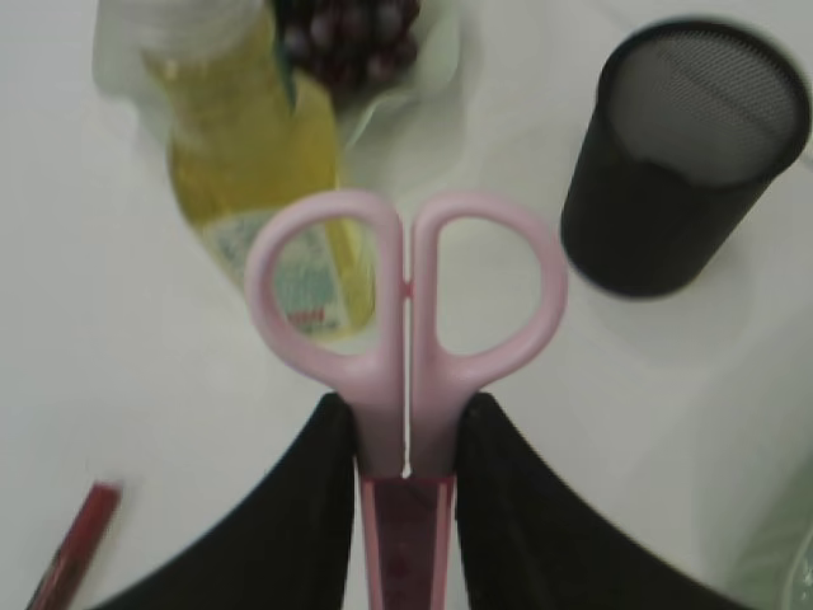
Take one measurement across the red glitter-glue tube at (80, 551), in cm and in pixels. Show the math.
Real size ≈ 1.6 cm
Edge pixels: (62, 542), (91, 557)
Apparent size = √((91 - 62)² + (557 - 542)²) = 33 px
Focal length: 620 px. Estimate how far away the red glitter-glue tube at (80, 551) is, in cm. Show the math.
Distance = focal length · real size / apparent size = 620 · 1.6 / 33 = 30.1 cm
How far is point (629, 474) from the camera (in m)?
0.298
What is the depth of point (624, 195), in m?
0.253
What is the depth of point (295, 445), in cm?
9.5
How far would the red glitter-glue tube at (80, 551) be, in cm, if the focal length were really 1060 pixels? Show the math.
Distance = focal length · real size / apparent size = 1060 · 1.6 / 33 = 51.4 cm
